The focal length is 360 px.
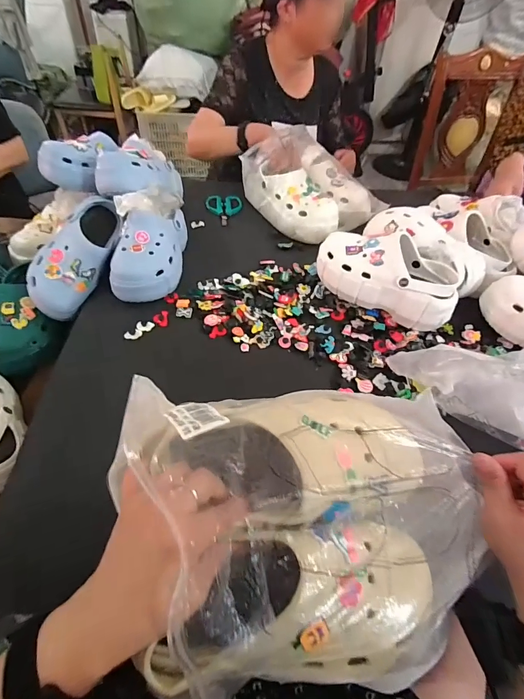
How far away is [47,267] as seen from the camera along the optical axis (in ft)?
2.099

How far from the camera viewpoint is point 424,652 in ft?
0.989

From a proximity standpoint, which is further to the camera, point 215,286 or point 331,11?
point 331,11

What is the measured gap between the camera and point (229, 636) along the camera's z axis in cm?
21.5

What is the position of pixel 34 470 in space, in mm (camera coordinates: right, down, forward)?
(-302, 161, 469)

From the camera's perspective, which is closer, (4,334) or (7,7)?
(4,334)

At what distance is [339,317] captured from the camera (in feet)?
2.240

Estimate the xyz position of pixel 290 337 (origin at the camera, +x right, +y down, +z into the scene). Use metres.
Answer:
(0.048, -0.020, 0.634)

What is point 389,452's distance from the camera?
33.2cm

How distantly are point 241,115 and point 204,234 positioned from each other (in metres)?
0.431

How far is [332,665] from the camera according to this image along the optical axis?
0.871 feet

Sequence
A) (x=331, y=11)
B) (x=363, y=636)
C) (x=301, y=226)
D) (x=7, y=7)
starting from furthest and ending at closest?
(x=7, y=7) > (x=331, y=11) > (x=301, y=226) > (x=363, y=636)

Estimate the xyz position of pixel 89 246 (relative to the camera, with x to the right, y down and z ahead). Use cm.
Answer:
(-31.5, -18.8, 66.4)

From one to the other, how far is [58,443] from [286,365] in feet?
1.178

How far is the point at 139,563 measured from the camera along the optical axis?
263 millimetres

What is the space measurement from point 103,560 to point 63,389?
1.085 feet

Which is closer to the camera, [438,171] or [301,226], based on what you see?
[301,226]

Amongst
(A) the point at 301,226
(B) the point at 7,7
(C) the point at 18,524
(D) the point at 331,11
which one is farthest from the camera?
(B) the point at 7,7

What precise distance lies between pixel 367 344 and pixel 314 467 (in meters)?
0.388

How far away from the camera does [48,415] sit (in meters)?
0.498

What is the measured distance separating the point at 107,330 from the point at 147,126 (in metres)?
2.249

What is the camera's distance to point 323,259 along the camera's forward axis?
2.267 ft

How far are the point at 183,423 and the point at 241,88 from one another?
104.9 cm
